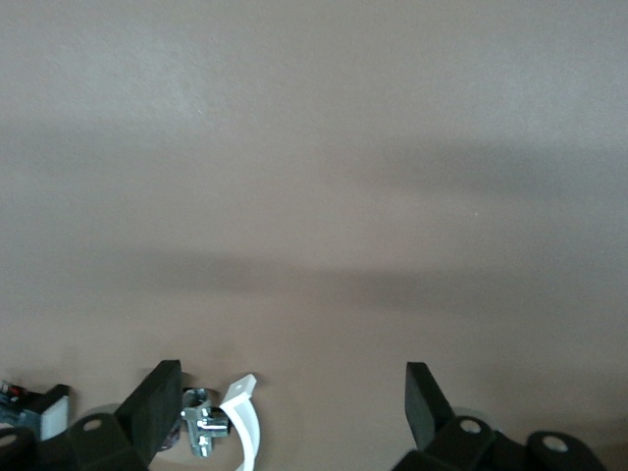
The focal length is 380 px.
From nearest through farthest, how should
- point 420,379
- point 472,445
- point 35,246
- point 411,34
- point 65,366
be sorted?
point 472,445, point 420,379, point 411,34, point 35,246, point 65,366

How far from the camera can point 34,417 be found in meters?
0.309

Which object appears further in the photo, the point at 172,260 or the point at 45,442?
the point at 172,260

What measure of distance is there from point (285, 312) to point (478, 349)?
15.6cm

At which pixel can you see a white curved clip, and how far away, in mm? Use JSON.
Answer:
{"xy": [246, 423], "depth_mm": 310}

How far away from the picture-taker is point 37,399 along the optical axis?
0.318 m

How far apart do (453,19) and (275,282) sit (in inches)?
8.39

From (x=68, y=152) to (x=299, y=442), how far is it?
29.8 cm

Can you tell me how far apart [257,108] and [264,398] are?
23.4cm

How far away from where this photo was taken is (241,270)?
0.289 m

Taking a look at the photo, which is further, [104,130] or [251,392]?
[251,392]

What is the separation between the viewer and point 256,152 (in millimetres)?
263

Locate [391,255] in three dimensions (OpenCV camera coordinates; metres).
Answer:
(0.054, 0.012, 0.280)

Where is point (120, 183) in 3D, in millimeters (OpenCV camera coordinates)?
(-143, -40, 274)

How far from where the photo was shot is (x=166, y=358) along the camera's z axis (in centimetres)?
31.6

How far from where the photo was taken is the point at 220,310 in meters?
0.300

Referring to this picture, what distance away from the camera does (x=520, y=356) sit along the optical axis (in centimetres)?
30.0

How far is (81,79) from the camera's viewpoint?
0.832 ft
